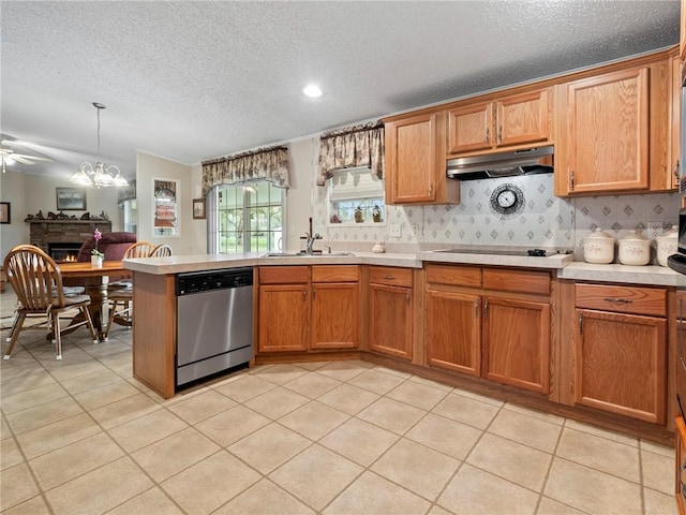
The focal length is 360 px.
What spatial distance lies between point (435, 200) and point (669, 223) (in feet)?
4.88

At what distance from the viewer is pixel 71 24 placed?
2.40m

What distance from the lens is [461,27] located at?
217cm

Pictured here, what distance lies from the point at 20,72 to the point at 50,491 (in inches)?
137

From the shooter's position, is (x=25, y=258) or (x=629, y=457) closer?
(x=629, y=457)

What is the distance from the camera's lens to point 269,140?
455cm

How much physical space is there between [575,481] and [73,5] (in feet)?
12.2

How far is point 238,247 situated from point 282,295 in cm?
270

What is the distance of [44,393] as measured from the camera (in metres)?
2.46

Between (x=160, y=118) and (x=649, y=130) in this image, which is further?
(x=160, y=118)

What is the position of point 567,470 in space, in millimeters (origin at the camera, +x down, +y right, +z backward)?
(983, 1037, -1674)

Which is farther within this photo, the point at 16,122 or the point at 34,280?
the point at 16,122

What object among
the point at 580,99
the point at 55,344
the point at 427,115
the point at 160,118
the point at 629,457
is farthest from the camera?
the point at 160,118

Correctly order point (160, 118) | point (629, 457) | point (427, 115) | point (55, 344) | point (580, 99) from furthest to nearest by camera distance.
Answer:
1. point (160, 118)
2. point (55, 344)
3. point (427, 115)
4. point (580, 99)
5. point (629, 457)

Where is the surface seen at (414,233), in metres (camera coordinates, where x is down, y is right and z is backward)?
(-0.23, 0.68, -3.44)

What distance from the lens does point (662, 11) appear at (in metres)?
1.95

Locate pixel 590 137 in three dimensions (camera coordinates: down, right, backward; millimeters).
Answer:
(-742, 1534, -2250)

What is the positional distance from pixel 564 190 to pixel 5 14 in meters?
3.78

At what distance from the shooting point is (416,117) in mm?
2973

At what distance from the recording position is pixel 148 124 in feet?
14.5

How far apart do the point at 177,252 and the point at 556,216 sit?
17.9ft

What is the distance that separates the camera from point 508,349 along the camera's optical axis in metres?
2.34

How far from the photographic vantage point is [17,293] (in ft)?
10.4
